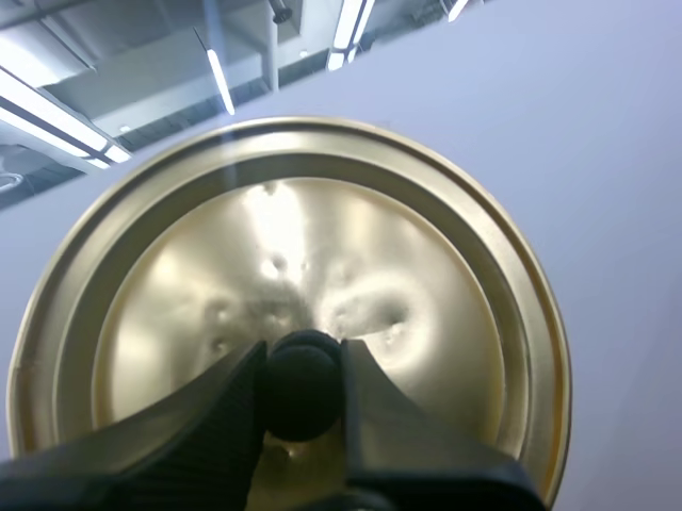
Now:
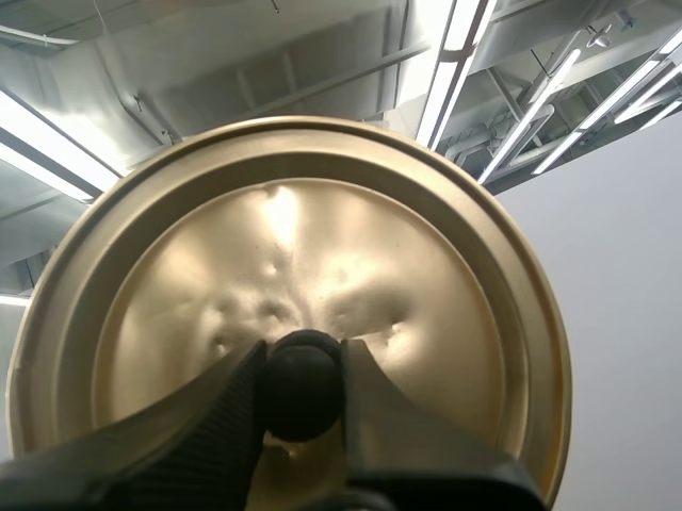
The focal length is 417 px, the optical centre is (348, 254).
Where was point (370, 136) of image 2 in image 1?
moved
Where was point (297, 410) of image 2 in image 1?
moved
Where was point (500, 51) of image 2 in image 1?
out of view
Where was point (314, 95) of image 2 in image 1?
out of view
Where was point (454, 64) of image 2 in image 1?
out of view
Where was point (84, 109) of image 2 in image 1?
out of view
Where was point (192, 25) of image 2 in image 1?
out of view
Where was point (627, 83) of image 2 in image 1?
out of view
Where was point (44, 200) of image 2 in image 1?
out of view
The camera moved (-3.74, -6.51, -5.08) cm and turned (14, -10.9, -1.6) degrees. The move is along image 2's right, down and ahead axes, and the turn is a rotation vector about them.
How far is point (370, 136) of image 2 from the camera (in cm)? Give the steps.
In image 1: it moved, so can't triangulate
Depth by eye ≈ 15.9 cm
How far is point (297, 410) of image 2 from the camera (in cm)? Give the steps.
In image 1: it moved, so can't triangulate
Depth by eye ≈ 11.3 cm
